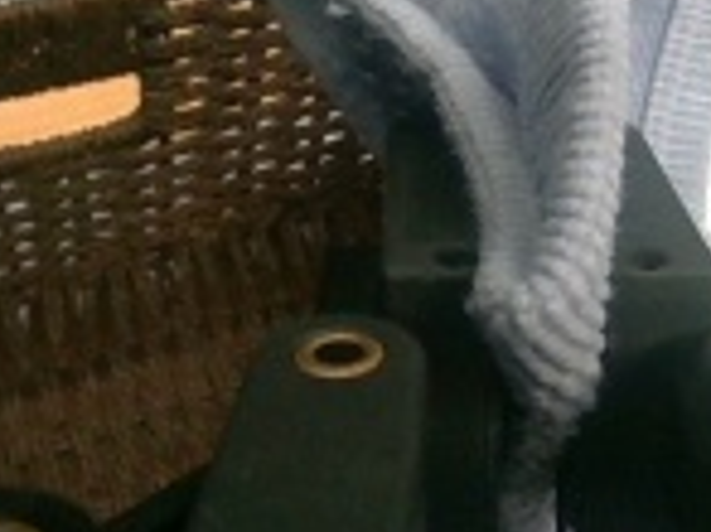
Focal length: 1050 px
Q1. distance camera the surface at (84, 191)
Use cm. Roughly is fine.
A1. 31 cm

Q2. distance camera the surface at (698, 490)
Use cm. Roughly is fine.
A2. 7 cm

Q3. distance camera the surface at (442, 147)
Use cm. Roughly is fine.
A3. 11 cm

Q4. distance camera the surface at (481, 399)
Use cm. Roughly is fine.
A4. 8 cm

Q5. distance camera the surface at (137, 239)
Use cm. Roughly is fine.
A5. 34 cm

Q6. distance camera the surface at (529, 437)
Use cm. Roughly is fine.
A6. 9 cm

